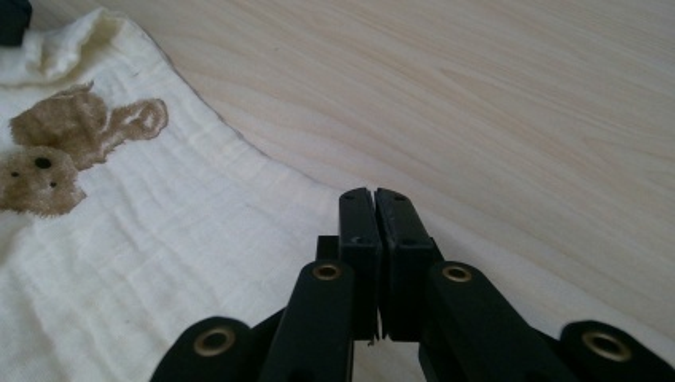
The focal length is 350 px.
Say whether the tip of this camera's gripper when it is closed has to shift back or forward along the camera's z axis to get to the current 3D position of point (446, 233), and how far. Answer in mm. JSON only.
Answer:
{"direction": "forward", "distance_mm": 24}

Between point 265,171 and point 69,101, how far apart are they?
0.345 feet

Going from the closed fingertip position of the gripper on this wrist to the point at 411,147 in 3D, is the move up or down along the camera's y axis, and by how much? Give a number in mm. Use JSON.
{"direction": "up", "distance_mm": 26}

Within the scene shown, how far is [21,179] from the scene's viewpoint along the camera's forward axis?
15.2cm

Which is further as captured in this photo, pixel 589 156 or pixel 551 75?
pixel 551 75

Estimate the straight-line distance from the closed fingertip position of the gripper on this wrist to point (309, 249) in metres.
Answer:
0.034

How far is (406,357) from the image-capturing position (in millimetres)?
115

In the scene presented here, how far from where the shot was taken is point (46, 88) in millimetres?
181

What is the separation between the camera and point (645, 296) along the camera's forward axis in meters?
0.122

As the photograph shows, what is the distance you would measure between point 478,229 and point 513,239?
0.013 m

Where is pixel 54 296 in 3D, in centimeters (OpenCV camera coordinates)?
(-10.6, 4.0, 12.9)

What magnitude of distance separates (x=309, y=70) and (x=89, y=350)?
0.501 feet

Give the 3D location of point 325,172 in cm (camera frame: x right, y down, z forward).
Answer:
(-0.5, -0.8, 15.1)

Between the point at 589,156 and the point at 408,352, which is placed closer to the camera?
the point at 408,352

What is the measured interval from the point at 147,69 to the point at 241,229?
115 mm

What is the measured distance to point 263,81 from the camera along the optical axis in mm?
179

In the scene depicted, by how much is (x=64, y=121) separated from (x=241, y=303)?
125 millimetres

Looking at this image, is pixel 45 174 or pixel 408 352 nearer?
pixel 408 352

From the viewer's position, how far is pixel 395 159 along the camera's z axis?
0.154m

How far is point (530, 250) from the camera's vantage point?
0.431 ft

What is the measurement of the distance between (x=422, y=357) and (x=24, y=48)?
0.225 meters

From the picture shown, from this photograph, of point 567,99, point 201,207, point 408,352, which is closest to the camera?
point 408,352

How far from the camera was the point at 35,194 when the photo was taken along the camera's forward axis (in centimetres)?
15.0

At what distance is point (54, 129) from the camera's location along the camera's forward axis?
16.1 cm

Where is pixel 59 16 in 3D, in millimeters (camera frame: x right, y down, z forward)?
(-171, -108, 213)

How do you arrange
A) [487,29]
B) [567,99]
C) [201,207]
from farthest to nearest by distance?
[487,29] > [567,99] > [201,207]

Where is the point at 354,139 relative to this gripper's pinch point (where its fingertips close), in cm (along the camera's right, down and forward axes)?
(-0.1, -3.0, 4.7)
